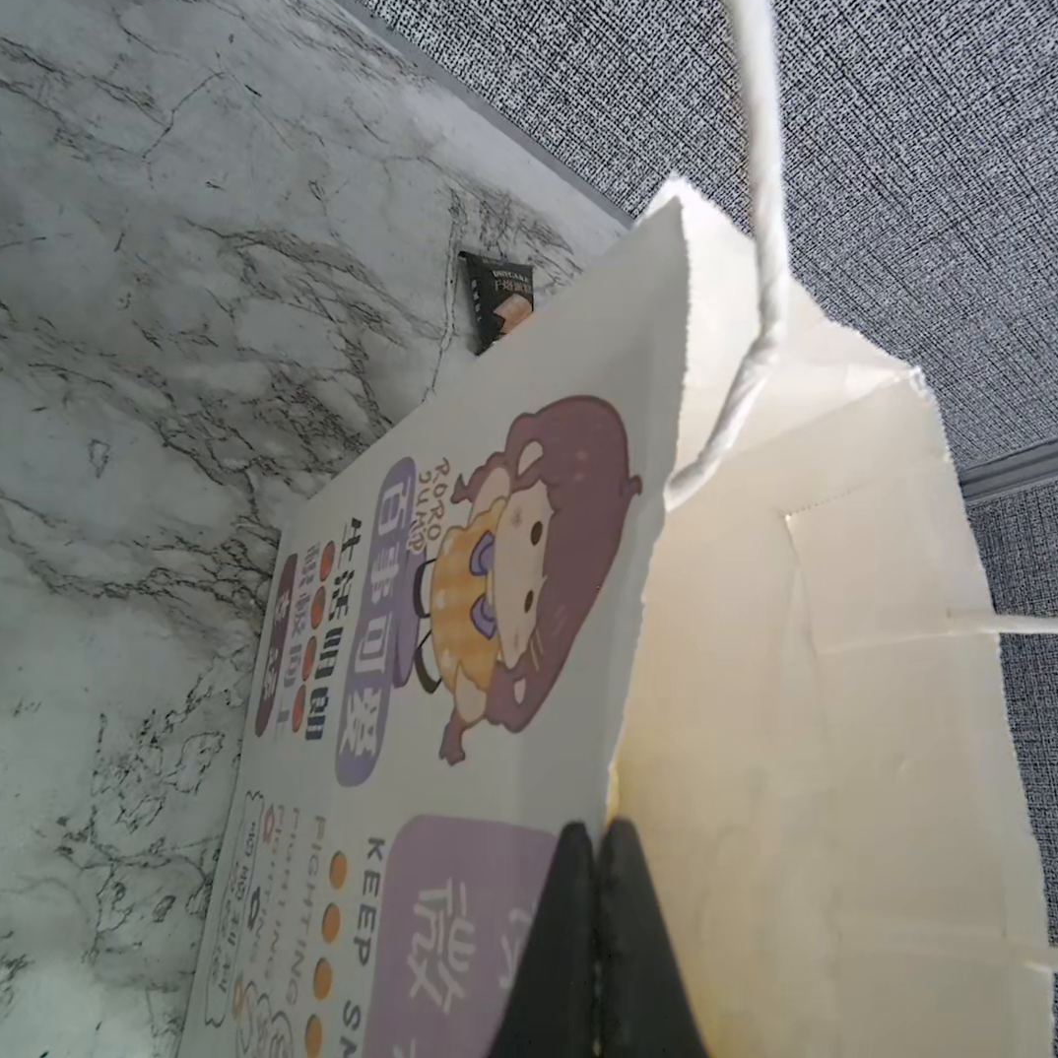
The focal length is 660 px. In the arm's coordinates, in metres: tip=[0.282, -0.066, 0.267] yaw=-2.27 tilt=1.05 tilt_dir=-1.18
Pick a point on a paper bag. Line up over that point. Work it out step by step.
Paper bag: at (516, 630)
Spot straight below the gripper: (478, 848)
Offset right in the image ≈ -0.002 m
Offset up in the image ≈ 0.032 m
Image right, in the arm's axes = (cos(yaw), sin(yaw)) = (cos(-2.27), sin(-2.27)) = (-0.644, -0.765)
Image up, in the arm's axes = (-sin(yaw), cos(yaw)) = (0.765, -0.644)
Move = offset right · image right + offset up · image up = -0.002 · (-0.644, -0.765) + 0.032 · (0.765, -0.644) = (0.026, -0.019) m
Target = tip + move = (0.282, -0.066) + (0.026, -0.019) = (0.308, -0.085) m
Length of the move = √(0.026² + (-0.019)²) = 0.032 m
Lined up before moving (within 0.02 m)? 0.032 ≥ 0.02, so no
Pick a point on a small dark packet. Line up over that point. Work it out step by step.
Small dark packet: at (496, 282)
Spot straight below the gripper: (478, 848)
Offset right in the image ≈ 0.118 m
Offset up in the image ≈ 0.302 m
Image right, in the arm's axes = (cos(yaw), sin(yaw)) = (cos(-2.27), sin(-2.27)) = (-0.644, -0.765)
Image up, in the arm's axes = (-sin(yaw), cos(yaw)) = (0.765, -0.644)
Move = offset right · image right + offset up · image up = 0.118 · (-0.644, -0.765) + 0.302 · (0.765, -0.644) = (0.155, -0.285) m
Target = tip + move = (0.282, -0.066) + (0.155, -0.285) = (0.437, -0.351) m
Length of the move = √(0.155² + (-0.285)²) = 0.324 m
Lined up before moving (within 0.02 m)? 0.324 ≥ 0.02, so no
